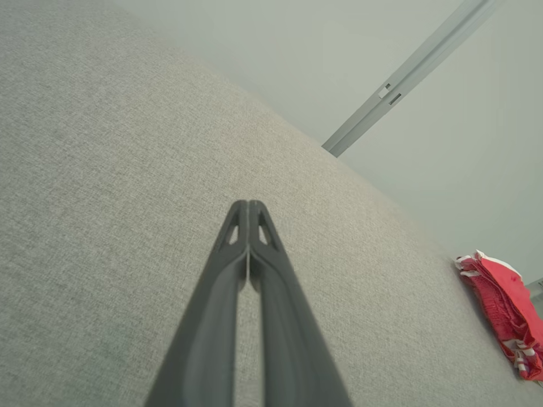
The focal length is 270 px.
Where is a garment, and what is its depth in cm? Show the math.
Pixel: (511, 316)
Edge pixels: (495, 335), (536, 311)
Apparent span = √((536 - 495)² + (335 - 311)²) = 48 px
Real span ≈ 6.5 cm
Distance from the camera = focal length × real span / apparent span = 270 × 6.5 / 48 = 36.6 cm
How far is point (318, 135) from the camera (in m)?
0.811
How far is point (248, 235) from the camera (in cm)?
8.4
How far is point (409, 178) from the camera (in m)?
0.860
